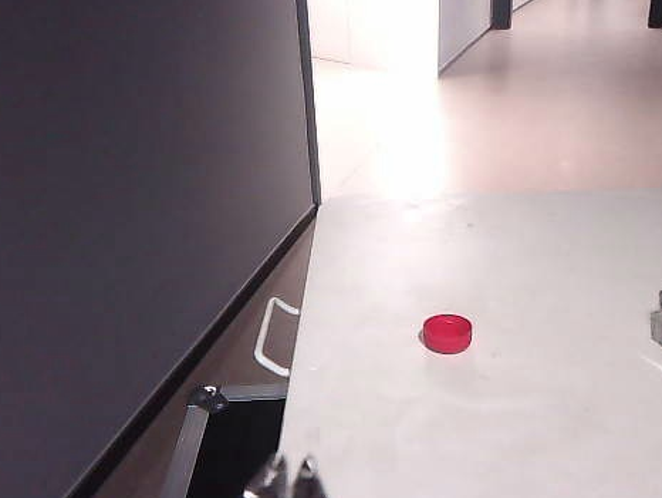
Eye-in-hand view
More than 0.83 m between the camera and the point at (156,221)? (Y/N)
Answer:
Y
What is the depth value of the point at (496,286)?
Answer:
0.508 m
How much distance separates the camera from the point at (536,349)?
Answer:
0.428 m
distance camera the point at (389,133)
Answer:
4.096 m
